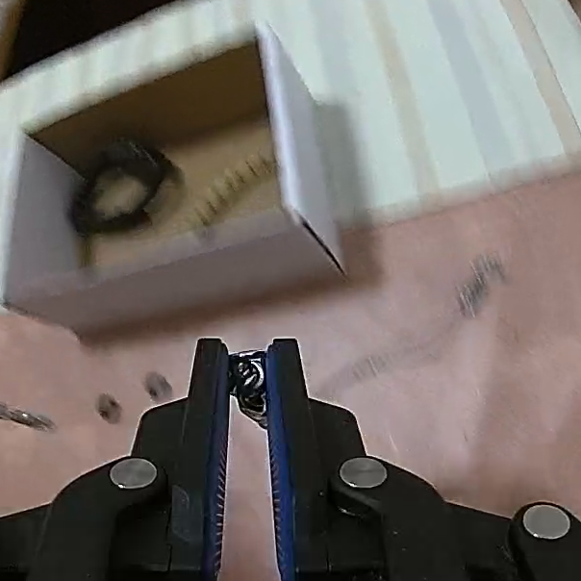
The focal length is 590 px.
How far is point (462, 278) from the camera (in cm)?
27.6
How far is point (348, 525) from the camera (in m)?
0.070
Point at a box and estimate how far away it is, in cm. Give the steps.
Pixel: (236, 104)
Edges: (133, 86), (182, 310)
Apparent size = √((182 - 133)² + (310 - 86)²) = 229 px
Physical size ≈ 13.6 cm
Depth = focal length · physical size / apparent size = 590 · 13.6 / 229 = 35.0 cm
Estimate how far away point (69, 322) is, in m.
0.346
